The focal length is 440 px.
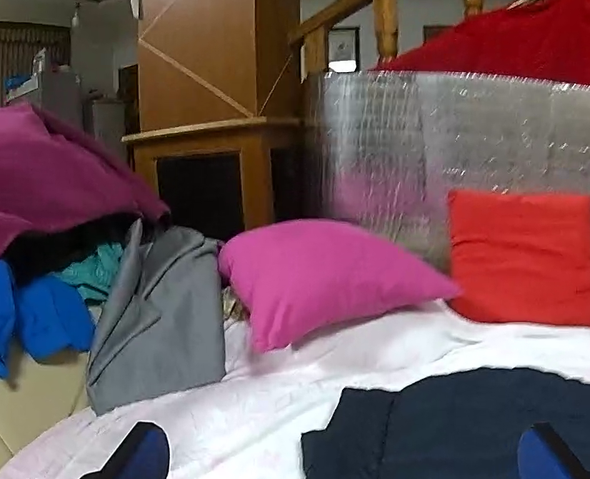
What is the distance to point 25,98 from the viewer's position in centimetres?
347.5

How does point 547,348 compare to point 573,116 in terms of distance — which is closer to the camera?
point 547,348

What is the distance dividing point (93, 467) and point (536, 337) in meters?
0.824

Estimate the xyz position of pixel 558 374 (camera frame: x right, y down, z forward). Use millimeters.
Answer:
(347, 170, 484)

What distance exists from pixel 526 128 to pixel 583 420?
820 millimetres

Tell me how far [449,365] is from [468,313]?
0.238m

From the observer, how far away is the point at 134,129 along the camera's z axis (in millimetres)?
4829

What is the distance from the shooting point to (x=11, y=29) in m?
3.457

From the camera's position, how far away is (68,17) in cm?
405.9

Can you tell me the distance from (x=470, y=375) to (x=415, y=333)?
25.1cm

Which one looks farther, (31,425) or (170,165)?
(170,165)

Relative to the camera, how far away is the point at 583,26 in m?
0.882

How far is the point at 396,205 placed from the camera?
1.186m

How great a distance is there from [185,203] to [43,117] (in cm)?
46.9

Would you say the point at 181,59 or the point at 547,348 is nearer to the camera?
the point at 547,348

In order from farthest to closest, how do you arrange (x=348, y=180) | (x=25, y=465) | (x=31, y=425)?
1. (x=348, y=180)
2. (x=31, y=425)
3. (x=25, y=465)

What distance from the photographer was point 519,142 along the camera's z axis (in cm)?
102.2

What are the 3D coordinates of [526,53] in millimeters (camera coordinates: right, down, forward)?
(582, -510, 961)

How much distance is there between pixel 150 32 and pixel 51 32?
13.460ft

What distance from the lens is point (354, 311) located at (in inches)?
28.62

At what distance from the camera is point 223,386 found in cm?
70.6

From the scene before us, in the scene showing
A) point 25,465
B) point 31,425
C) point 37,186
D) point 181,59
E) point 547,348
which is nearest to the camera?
point 25,465

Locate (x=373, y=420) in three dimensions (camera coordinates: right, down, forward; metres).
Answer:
(0.093, 0.217, 0.492)
